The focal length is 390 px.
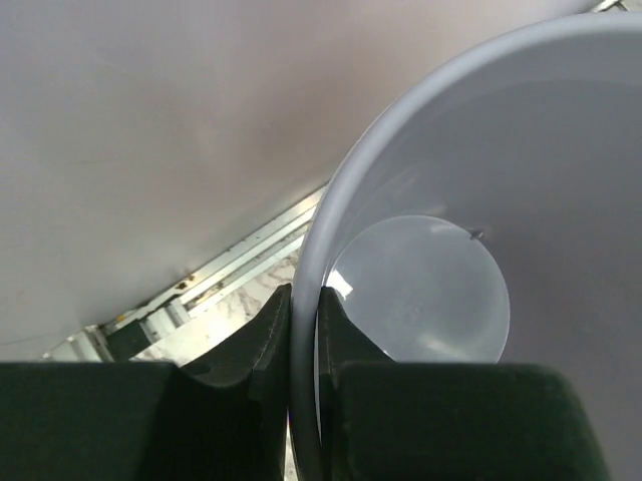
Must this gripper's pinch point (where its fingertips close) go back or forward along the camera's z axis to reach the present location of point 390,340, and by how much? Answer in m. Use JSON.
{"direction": "forward", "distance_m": 0.077}

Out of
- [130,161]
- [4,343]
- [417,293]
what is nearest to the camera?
[130,161]

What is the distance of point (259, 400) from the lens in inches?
2.74

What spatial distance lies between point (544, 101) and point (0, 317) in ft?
1.141

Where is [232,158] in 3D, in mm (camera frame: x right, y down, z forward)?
(-62, -58, 265)

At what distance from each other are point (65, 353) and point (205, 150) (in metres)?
0.312

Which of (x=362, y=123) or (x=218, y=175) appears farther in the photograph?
(x=362, y=123)

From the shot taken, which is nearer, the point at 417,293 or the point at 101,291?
the point at 417,293

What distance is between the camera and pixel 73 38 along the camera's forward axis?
0.414 feet

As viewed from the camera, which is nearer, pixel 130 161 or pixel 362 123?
pixel 130 161

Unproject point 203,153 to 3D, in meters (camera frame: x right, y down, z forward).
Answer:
(-0.073, -0.055, 0.236)

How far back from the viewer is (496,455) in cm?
2.9

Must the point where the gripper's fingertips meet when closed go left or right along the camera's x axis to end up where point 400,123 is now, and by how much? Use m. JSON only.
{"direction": "right", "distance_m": 0.032}

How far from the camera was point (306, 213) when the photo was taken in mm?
446

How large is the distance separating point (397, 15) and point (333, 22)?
5.4 centimetres

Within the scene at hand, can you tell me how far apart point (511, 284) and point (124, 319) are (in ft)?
1.286

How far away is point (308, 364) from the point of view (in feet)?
0.383

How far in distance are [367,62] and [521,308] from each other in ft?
0.604

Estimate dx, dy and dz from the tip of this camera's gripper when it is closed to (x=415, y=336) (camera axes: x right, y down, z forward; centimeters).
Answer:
(6.0, 3.4, 8.0)

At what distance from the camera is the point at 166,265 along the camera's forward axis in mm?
374

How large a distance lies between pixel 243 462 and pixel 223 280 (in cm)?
38.1

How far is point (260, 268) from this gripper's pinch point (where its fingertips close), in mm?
280

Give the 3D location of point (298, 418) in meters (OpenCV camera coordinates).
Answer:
(-0.008, 0.050, 0.114)

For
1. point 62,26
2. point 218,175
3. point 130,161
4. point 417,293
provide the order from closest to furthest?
point 62,26
point 130,161
point 417,293
point 218,175

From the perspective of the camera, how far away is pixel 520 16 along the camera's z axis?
36.1 centimetres

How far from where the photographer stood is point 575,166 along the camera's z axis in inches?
7.73

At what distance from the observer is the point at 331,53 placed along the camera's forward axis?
0.736 ft
